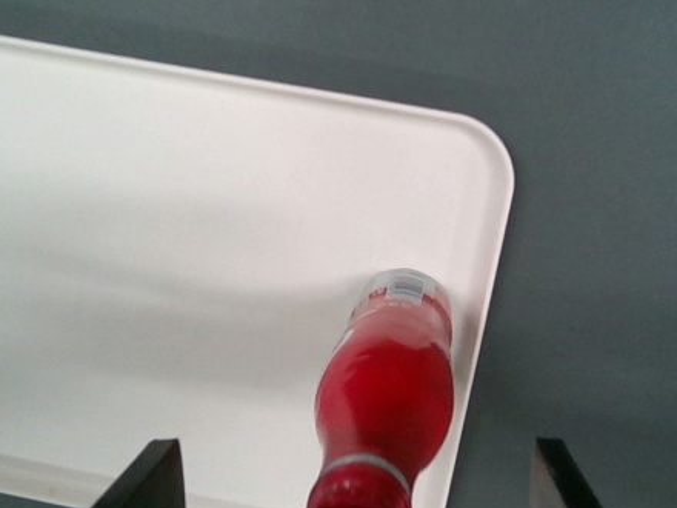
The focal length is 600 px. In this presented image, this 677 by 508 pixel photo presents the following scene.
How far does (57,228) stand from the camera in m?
0.355

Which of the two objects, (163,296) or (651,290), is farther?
(163,296)

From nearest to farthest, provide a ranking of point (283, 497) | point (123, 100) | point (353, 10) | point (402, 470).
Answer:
point (402, 470) → point (353, 10) → point (123, 100) → point (283, 497)

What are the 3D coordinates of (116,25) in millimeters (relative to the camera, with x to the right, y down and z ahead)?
(-121, -125, 331)

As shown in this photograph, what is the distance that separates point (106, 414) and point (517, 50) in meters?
0.319

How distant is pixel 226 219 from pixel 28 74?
0.135 m

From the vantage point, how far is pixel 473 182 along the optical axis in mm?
316

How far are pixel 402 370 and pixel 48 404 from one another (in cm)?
26.1

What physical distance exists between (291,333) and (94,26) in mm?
201

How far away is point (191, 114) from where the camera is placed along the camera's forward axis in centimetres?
33.1

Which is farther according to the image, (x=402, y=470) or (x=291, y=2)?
(x=291, y=2)

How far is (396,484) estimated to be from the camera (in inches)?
6.85

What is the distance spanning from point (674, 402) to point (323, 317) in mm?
208

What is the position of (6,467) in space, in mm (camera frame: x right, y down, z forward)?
(-206, 133, 388)

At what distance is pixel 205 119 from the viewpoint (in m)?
0.331

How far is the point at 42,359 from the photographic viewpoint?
37.2cm

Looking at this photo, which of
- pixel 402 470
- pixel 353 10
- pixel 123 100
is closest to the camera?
pixel 402 470

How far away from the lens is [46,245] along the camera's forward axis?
35.8cm

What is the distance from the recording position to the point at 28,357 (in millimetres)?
374

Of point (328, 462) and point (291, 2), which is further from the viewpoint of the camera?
point (291, 2)

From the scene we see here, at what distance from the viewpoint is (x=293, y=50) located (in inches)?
12.61

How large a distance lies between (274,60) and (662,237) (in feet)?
0.763

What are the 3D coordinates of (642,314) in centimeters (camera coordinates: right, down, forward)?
(17.1, 3.4, 32.0)
